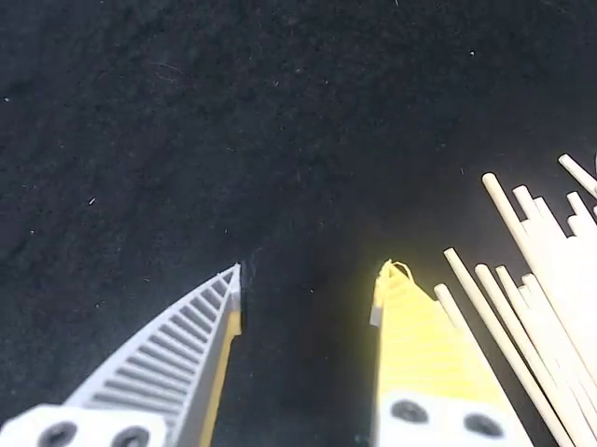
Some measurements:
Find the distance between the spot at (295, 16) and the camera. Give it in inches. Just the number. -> 7.7
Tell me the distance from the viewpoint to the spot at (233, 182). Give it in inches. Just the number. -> 7.3
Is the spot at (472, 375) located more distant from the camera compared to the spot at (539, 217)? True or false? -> False.
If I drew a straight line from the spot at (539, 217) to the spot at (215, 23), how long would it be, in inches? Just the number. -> 6.8
